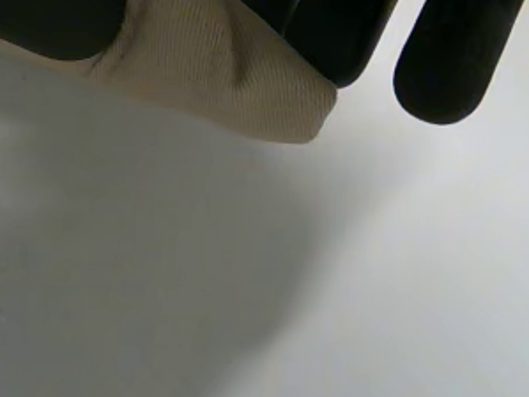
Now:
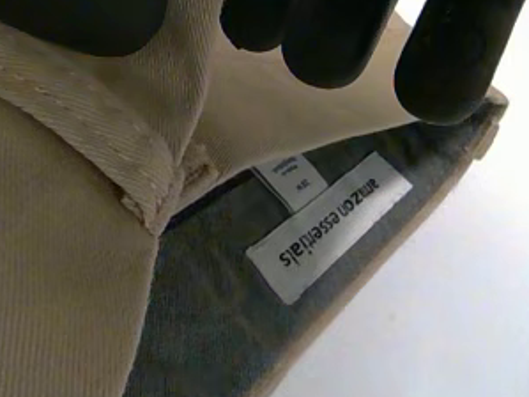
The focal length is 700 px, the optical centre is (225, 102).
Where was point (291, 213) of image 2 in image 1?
hidden
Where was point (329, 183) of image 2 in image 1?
hidden
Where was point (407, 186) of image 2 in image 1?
hidden
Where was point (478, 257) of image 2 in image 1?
[360, 165]
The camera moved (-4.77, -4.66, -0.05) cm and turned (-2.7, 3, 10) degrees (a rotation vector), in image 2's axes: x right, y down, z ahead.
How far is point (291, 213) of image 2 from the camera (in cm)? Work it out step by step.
In image 1: hidden, so can't triangulate
Depth ~ 19.4 cm
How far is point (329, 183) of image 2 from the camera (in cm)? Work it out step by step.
In image 1: hidden, so can't triangulate
Depth ~ 20.9 cm
